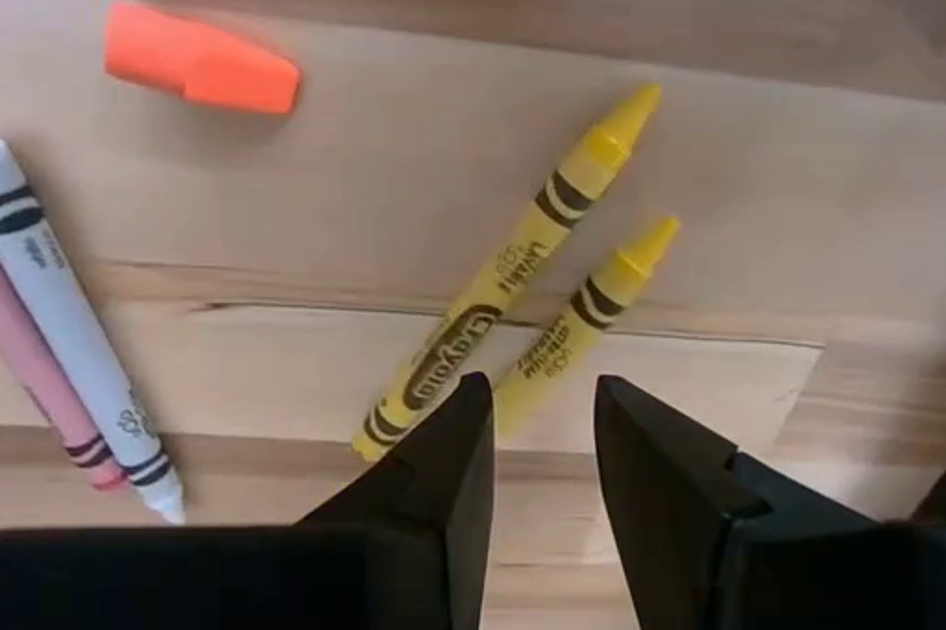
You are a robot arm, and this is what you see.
Relative to where the orange eraser chip is in the frame, is the white crayon up or down?
a. up
b. down
b. down
The camera is staying still. Which way should the orange eraser chip move so it's centred from side to side in the photo?
a. left
b. right
b. right
In the robot's view, is the orange eraser chip wider than 30 mm?
a. No
b. Yes
a. No
